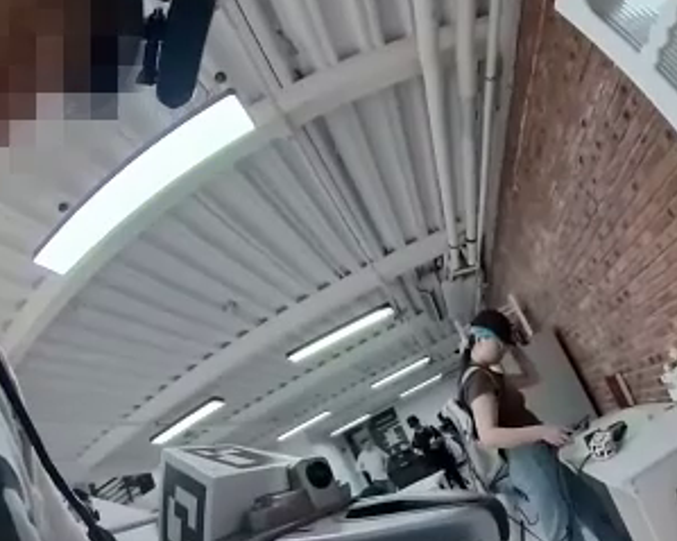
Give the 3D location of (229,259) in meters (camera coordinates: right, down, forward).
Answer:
(-0.847, -0.105, 2.938)

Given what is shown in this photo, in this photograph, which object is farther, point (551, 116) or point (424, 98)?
point (424, 98)

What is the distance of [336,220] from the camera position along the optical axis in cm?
300.0

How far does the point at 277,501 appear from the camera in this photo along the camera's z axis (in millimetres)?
166

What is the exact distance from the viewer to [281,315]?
152.92 inches

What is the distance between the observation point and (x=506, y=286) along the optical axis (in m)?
3.398

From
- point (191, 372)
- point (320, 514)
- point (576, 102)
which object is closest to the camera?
point (320, 514)

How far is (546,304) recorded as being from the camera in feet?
7.797

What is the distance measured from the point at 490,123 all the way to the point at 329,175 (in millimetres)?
1109

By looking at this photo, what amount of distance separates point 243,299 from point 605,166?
309.6 centimetres

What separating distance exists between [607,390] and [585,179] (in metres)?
1.434

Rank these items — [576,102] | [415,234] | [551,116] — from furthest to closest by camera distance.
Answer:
[415,234]
[551,116]
[576,102]

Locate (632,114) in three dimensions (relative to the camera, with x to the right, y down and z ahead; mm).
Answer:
(903, -626, 908)

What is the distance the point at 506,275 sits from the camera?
10.678ft

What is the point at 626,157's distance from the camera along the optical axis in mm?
1012

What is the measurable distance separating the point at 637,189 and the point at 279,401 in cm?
466.2

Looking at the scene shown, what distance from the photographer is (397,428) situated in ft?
13.067

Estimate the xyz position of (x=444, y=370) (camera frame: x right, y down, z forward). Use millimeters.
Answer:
(1296, 1230, 4112)

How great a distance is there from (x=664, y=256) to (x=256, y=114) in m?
1.887

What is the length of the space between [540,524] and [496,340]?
2.759 ft

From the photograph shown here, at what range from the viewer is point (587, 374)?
77.96 inches

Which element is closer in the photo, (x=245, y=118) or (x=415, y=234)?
(x=245, y=118)

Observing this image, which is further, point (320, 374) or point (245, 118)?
point (320, 374)
